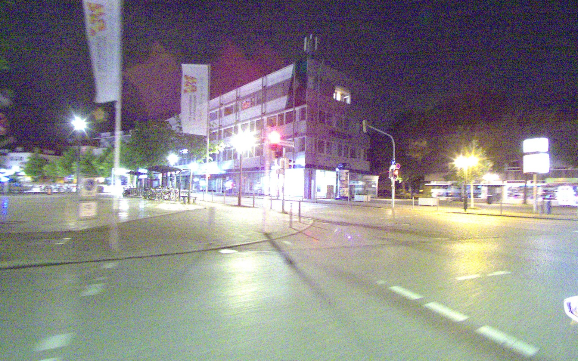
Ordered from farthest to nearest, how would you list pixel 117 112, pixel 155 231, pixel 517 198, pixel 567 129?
pixel 517 198, pixel 567 129, pixel 117 112, pixel 155 231

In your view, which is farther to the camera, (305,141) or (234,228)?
(305,141)

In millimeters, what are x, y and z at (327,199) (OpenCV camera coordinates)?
(3900, 1668, 31579)

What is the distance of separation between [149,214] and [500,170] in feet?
150

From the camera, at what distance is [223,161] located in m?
48.0

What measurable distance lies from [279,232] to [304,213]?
685 cm

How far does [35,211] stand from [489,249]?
661 inches

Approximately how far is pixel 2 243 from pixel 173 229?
384 centimetres

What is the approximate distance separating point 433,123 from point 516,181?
27110 millimetres

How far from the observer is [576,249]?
7.70m

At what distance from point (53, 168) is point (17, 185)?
48186mm

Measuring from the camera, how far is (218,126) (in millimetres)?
49224

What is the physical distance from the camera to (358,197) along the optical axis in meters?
32.0

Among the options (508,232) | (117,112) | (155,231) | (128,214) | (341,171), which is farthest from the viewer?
(341,171)

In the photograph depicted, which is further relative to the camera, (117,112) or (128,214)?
(128,214)

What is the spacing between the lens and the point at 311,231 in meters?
10.1

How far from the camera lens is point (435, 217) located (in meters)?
15.7

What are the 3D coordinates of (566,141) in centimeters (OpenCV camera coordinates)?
(2955, -427, 3181)

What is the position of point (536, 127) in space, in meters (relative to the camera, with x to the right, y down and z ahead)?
(26.24, -5.67, 31.69)

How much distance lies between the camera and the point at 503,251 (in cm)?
725

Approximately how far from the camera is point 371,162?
6803 centimetres

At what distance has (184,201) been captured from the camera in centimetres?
1981

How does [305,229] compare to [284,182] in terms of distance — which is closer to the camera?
[305,229]
